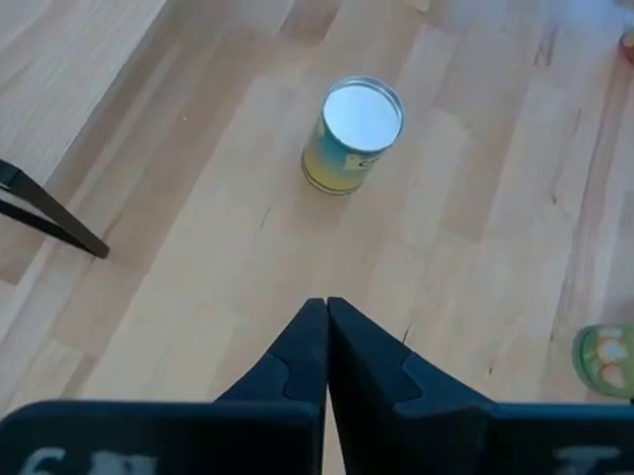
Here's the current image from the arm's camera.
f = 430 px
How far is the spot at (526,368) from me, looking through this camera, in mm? 424 millimeters
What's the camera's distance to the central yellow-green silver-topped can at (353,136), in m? 0.344 meters
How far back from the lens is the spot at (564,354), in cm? 43.6 centimeters
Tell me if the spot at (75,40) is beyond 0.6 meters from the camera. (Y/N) N
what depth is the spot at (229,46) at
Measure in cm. 45.1 centimeters
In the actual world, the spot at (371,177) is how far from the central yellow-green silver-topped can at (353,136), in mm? 106 millimeters
